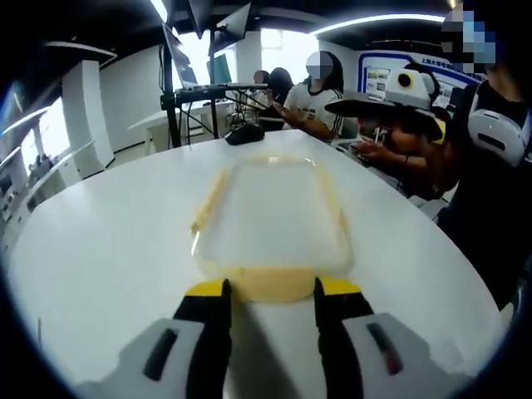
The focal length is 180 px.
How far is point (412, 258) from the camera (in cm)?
12.5
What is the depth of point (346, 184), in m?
0.235
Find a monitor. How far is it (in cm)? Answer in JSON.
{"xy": [222, 76], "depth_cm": 101.4}
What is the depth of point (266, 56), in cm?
352.3
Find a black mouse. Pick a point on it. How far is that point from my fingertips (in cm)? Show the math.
Where the fingertips would meet: pixel (265, 266), depth ≈ 12.4 cm
Black mouse: pixel (250, 132), depth ≈ 38.6 cm
Forward = object depth - fingertip depth = 38.6 - 12.4 = 26.2 cm
Right of the fingertips ≈ -4.0 cm
Down from the fingertips ≈ -20.5 cm
Total distance = √(forward² + right² + down²) = √(26.2² + (-4.0)² + (-20.5)²) = 33.5 cm
